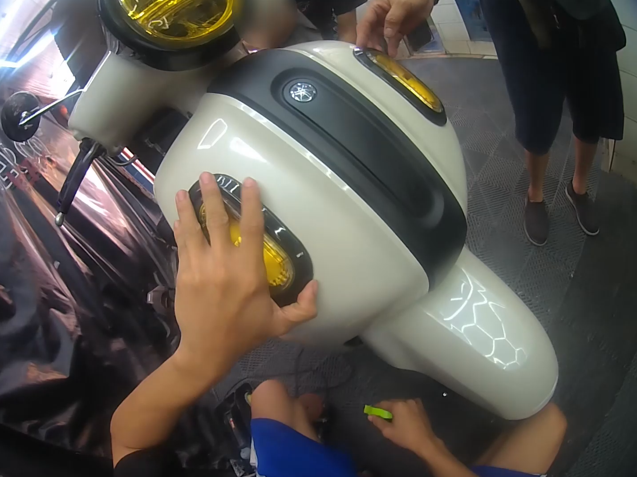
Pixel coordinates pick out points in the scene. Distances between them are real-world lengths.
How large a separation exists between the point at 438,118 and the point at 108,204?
216.5 centimetres

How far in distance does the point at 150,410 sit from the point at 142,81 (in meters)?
0.37

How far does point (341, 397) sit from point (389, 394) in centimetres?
17.4

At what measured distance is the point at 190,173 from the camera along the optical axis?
0.25 metres

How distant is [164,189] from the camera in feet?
0.90

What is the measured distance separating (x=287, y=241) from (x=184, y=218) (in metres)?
0.10

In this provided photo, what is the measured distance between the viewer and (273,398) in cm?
57.0

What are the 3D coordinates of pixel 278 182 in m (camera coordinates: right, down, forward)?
(-0.036, -0.051, 0.241)

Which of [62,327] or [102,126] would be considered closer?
[102,126]

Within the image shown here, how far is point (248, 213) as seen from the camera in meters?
0.22

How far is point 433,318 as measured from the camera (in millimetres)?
335

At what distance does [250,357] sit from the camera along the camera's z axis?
114.3 centimetres

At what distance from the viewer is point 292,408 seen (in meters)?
0.56

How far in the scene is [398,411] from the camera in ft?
1.25

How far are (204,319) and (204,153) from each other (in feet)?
0.52

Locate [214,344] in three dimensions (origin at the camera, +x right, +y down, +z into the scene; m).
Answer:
(-0.087, 0.090, 0.208)

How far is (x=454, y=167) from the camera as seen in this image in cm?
29.6

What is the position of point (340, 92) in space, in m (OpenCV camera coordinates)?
(0.025, -0.146, 0.248)

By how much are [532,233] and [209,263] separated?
3.572 ft
